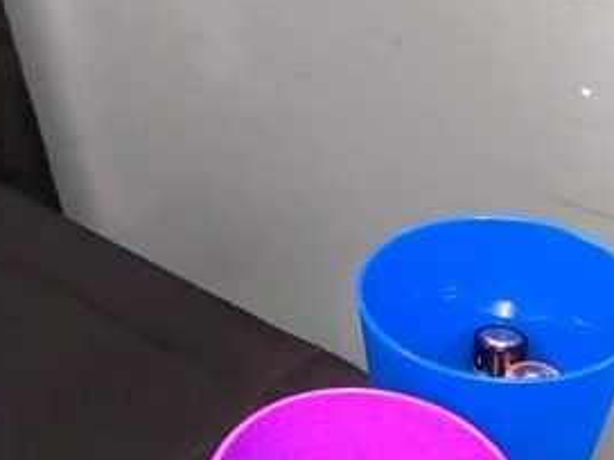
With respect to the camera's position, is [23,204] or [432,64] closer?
[23,204]

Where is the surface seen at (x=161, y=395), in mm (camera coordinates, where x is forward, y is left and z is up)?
(429, 71, -81)

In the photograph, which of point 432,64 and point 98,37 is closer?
point 432,64

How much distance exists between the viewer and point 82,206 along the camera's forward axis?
1.136 m

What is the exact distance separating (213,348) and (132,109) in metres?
0.572

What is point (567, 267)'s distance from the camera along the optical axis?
0.723 ft

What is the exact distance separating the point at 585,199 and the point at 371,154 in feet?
0.643

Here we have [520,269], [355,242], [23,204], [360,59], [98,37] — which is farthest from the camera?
[98,37]

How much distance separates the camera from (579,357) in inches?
8.68

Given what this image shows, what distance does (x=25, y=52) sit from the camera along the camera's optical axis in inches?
41.81

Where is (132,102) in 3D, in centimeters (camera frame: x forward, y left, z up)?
(97.0, 19.1, 13.9)

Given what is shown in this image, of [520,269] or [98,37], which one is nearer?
[520,269]

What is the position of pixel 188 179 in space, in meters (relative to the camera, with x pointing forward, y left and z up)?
(0.967, 0.129, 0.055)

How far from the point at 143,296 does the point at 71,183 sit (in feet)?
2.210

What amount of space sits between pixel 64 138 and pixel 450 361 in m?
0.935

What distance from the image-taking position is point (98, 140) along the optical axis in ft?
3.433

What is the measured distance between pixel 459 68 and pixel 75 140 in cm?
56.2

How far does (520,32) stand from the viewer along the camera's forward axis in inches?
25.11

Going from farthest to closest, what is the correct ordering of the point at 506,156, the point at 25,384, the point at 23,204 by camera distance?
the point at 506,156, the point at 23,204, the point at 25,384

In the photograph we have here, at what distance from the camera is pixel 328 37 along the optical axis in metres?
0.753

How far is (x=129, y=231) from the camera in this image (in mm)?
1090

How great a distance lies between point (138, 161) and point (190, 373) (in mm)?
603

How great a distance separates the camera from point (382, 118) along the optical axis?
0.754 metres
